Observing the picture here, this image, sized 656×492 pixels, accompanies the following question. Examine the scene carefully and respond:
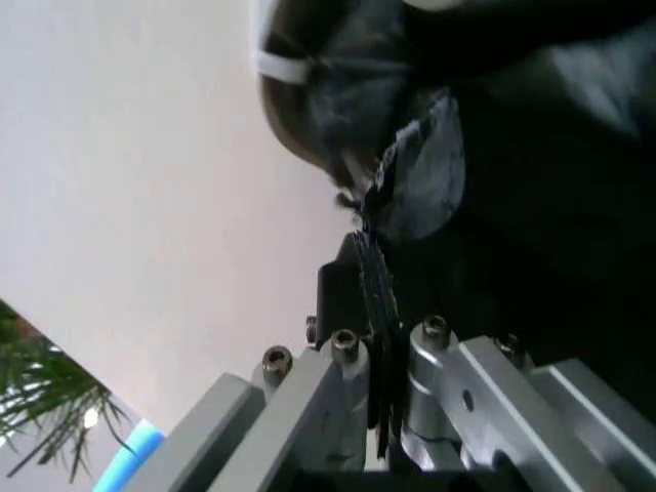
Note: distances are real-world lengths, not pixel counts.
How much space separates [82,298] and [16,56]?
10.27 inches

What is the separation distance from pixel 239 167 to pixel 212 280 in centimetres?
10.4

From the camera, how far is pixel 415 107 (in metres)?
0.130

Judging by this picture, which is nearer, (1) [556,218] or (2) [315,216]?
(1) [556,218]

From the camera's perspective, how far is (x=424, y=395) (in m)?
0.093

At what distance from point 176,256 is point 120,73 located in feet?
0.401

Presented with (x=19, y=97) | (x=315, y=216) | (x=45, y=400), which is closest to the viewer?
(x=315, y=216)

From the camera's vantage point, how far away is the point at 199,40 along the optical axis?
192mm

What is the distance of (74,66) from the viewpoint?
9.94 inches

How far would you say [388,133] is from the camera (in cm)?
13.5

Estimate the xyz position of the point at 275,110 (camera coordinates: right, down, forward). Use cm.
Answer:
(-2.2, -4.5, 14.6)

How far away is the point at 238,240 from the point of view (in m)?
0.255

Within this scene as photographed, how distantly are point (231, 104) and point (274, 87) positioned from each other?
0.236ft

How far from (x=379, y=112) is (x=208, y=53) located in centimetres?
11.7

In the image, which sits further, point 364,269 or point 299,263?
point 299,263

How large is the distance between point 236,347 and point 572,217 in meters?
0.284

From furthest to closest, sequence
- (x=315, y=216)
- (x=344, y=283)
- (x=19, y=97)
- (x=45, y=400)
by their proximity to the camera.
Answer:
(x=45, y=400), (x=19, y=97), (x=315, y=216), (x=344, y=283)

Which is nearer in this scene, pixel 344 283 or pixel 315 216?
pixel 344 283

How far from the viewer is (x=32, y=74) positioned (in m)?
0.279

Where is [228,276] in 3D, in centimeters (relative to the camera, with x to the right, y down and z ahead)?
(-8.1, 1.8, 28.1)

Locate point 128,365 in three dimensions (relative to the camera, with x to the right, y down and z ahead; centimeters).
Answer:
(-28.9, 13.0, 48.7)

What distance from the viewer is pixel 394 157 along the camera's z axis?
13.1 centimetres

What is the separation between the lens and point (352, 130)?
138 mm
